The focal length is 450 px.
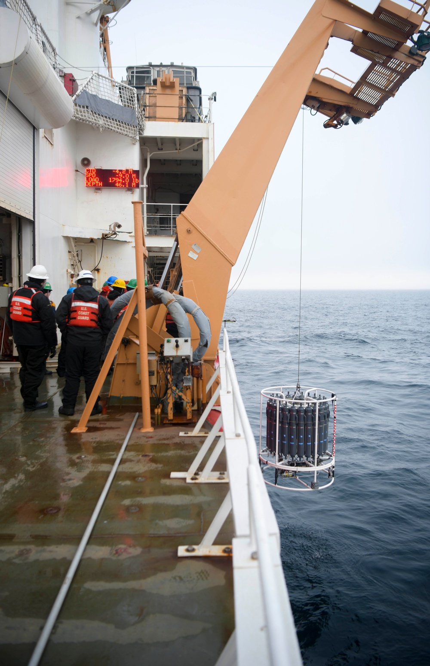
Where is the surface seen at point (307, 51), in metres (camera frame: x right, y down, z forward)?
(1.37, -4.16, 6.68)

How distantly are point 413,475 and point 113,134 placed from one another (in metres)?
11.8

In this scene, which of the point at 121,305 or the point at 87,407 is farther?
the point at 121,305

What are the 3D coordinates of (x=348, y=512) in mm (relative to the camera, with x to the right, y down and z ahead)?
(2023, 2721, 6840)

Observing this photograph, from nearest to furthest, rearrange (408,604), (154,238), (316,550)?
(408,604)
(316,550)
(154,238)

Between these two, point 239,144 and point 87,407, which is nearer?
point 87,407

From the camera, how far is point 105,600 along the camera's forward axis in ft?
8.03

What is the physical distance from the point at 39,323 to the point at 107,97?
10131 millimetres

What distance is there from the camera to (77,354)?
5.82 m

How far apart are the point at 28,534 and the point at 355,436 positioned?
8.52m

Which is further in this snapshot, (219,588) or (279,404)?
(279,404)

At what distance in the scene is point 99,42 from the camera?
14578 mm

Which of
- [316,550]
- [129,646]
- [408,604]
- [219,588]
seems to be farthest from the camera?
[316,550]

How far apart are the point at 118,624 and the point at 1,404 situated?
16.5 feet

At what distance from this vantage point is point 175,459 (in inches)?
176

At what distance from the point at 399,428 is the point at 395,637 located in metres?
7.29

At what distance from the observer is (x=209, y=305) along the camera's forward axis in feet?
22.4

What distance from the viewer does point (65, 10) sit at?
13.7 metres

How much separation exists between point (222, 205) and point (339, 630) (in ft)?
18.0

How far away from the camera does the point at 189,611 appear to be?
2.35 metres

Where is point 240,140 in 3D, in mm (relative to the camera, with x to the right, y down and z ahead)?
(376, -2876, 6762)

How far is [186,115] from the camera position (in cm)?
1516

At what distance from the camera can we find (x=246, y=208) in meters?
6.85
